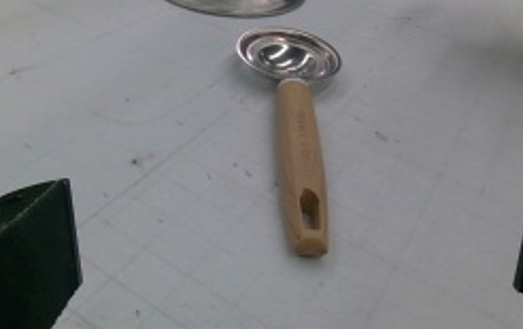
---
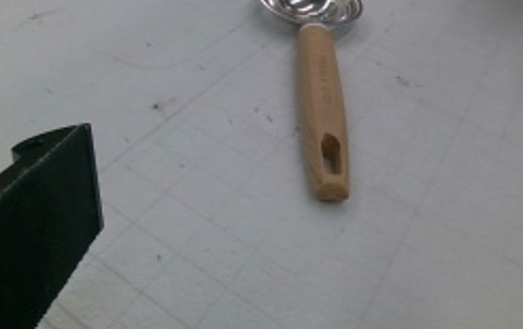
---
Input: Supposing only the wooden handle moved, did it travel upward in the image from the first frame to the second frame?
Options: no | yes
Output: yes
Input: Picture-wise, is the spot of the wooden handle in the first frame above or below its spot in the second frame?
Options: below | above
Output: below
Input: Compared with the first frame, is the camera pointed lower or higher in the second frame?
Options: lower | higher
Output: lower
